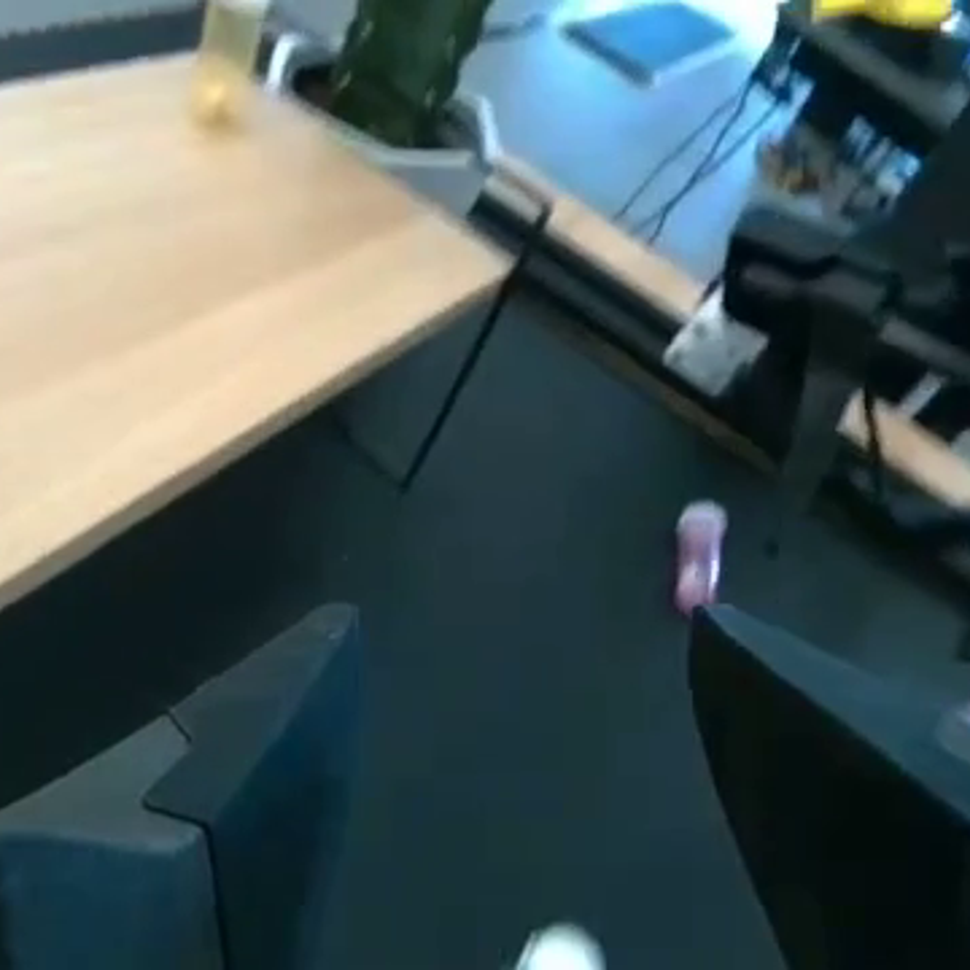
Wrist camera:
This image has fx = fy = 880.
> If rows were numbered upward starting from the bottom edge, which of the pink bottle at pixel (699, 529) or the cactus at pixel (383, 109) would be in a lower-numbered row?
The pink bottle
> If you cut out the cactus at pixel (383, 109) and the pink bottle at pixel (699, 529) and pasted them in a row keeping their left-to-right order, which would be leftmost, the pink bottle at pixel (699, 529) or the cactus at pixel (383, 109)?
The cactus
> If a scanner read the photo column by column starting from the left, which would it reach first: the pink bottle at pixel (699, 529) or the cactus at pixel (383, 109)?
The cactus
